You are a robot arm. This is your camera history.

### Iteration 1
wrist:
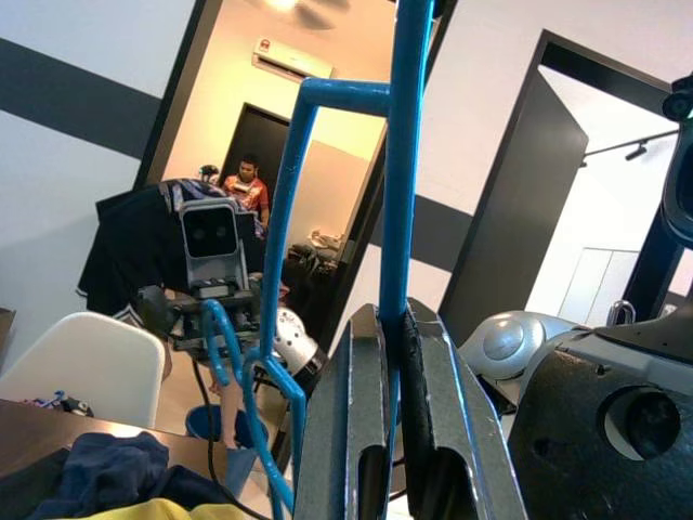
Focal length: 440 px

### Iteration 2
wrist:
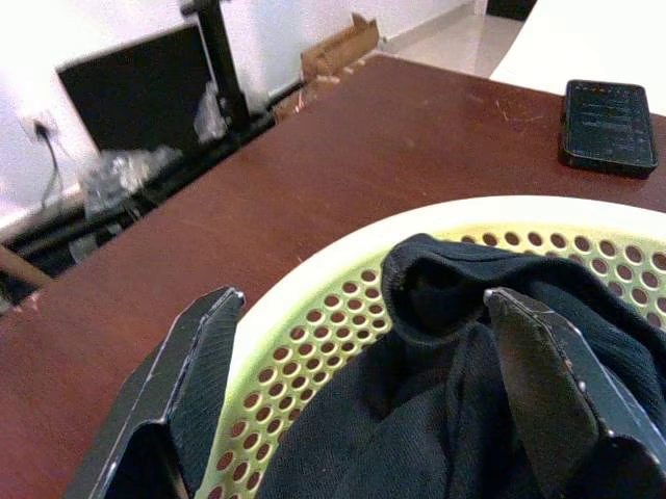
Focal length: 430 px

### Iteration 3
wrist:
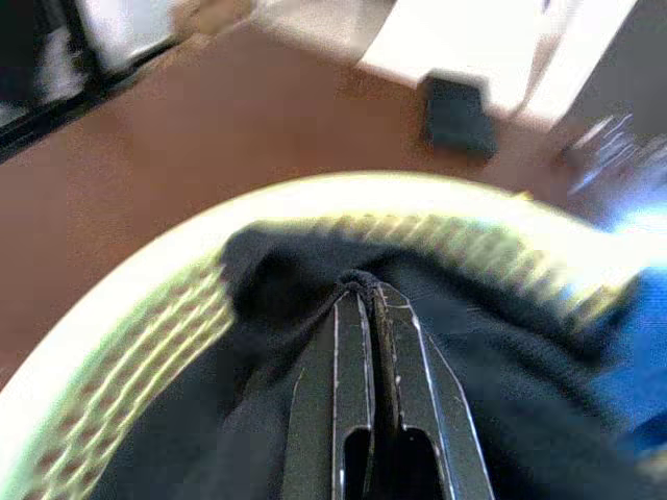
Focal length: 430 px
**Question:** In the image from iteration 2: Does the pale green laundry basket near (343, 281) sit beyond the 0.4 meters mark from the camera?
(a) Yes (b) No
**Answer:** (b) No

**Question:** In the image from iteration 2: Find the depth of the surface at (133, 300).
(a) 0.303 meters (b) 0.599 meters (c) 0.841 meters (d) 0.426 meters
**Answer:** (a) 0.303 meters


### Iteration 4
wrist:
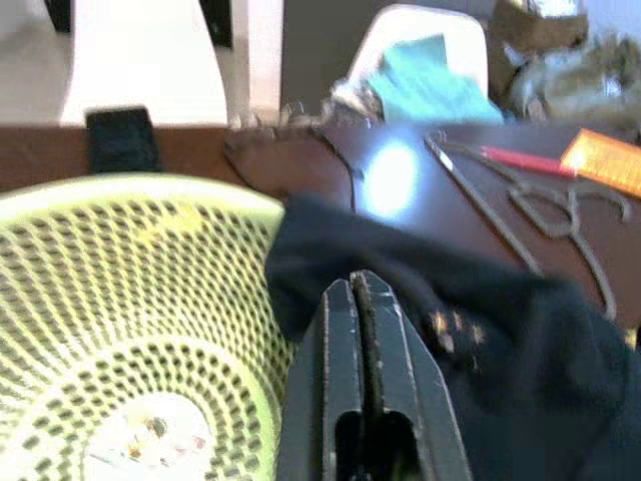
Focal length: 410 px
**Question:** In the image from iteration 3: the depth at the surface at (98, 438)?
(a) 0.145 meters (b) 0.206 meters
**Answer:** (a) 0.145 meters

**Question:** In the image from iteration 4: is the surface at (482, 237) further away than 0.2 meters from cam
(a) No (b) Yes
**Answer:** (b) Yes


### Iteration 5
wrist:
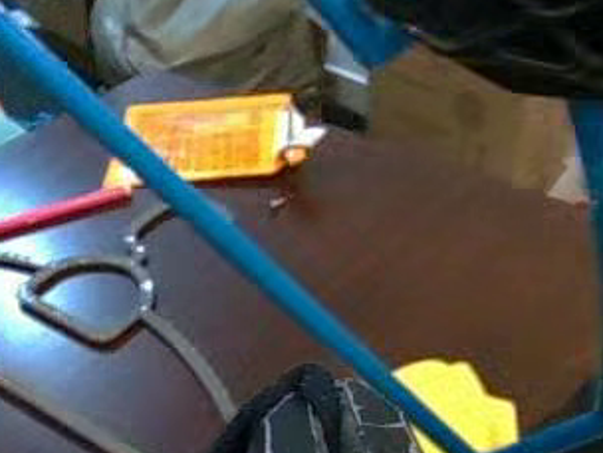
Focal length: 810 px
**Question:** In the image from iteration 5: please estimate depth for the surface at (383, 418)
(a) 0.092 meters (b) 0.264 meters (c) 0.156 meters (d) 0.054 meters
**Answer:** (a) 0.092 meters

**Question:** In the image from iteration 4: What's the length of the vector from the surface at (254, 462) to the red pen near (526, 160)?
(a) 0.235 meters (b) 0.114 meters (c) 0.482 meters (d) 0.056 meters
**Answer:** (c) 0.482 meters

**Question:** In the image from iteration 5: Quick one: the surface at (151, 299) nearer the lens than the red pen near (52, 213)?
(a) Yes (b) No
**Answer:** (a) Yes

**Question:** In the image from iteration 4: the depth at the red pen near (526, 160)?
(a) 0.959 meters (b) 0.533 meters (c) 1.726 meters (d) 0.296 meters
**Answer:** (b) 0.533 meters

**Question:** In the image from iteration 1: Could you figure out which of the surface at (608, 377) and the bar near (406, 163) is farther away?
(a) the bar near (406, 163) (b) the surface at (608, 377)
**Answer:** (b) the surface at (608, 377)

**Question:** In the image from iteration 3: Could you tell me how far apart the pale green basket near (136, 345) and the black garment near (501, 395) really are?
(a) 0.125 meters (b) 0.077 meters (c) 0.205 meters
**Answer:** (a) 0.125 meters

